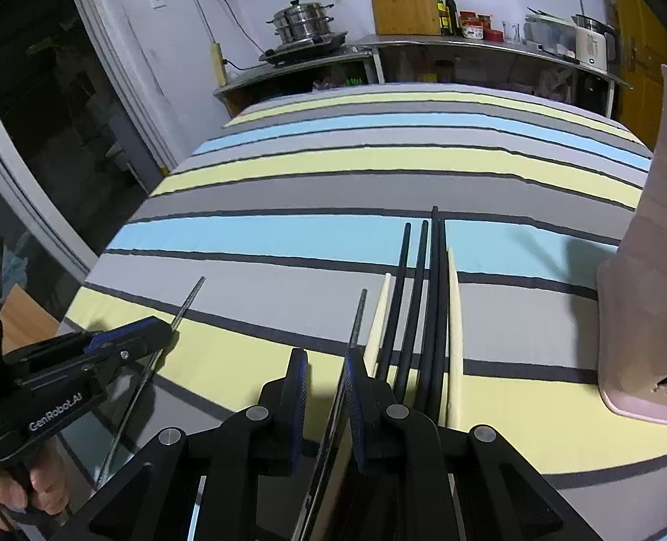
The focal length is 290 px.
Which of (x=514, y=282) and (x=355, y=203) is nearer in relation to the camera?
(x=514, y=282)

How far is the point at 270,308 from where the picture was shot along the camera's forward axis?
0.17 m

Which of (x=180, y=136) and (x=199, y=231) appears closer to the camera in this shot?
(x=199, y=231)

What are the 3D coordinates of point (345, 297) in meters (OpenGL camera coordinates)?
(0.007, -0.015, -0.158)

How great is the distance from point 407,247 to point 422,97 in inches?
12.19

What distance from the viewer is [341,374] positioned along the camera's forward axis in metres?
0.13

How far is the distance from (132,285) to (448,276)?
10.26 inches

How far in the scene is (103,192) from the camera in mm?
2357

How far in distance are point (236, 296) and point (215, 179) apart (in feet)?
0.64

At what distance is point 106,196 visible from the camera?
94.37 inches

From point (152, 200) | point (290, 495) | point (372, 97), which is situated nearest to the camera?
point (290, 495)

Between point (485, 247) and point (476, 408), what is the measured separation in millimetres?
96

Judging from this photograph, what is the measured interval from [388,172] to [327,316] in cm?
14.0

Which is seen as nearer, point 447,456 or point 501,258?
point 447,456

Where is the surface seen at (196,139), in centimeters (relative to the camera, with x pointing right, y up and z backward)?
(-61.1, 60.2, -108.8)

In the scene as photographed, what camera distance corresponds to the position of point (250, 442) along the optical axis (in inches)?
2.45

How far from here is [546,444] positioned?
81 millimetres

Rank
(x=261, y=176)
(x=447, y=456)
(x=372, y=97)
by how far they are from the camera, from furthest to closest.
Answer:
(x=372, y=97) > (x=261, y=176) > (x=447, y=456)

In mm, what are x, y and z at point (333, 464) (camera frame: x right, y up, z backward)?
(1, -83, -102)

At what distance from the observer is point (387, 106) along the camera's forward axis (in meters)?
0.34

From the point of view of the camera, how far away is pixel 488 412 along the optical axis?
0.328ft

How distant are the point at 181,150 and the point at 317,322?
49.18 inches

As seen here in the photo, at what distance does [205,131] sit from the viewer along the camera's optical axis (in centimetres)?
111.3
